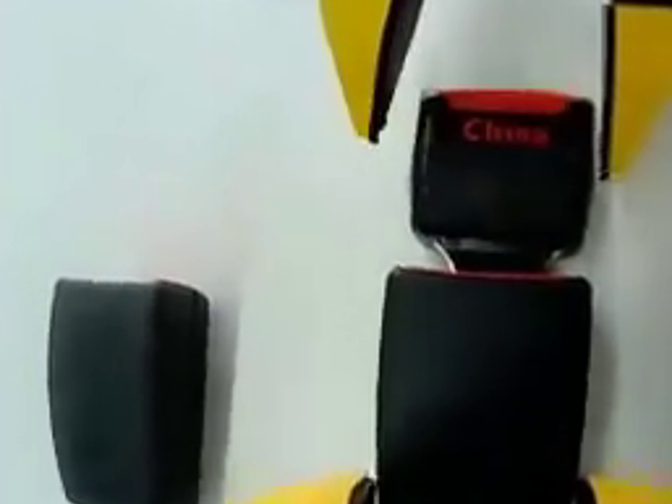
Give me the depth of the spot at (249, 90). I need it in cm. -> ~20.6 centimeters
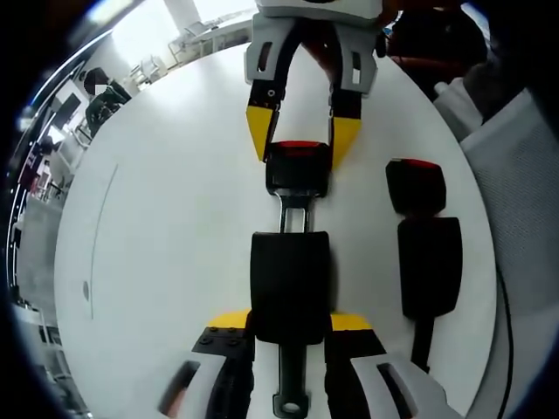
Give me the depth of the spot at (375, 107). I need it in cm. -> ~18.3 centimeters
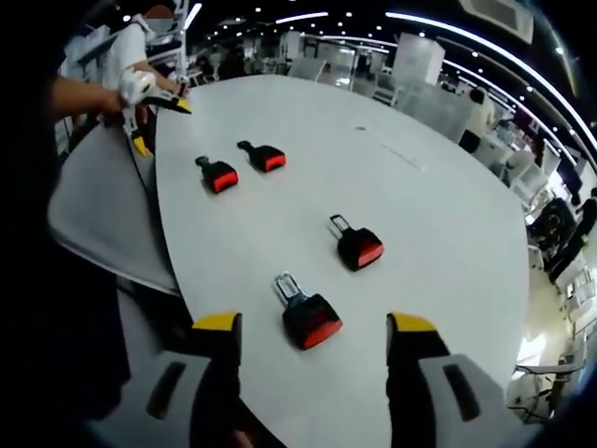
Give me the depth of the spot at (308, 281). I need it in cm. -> ~23.7 centimeters
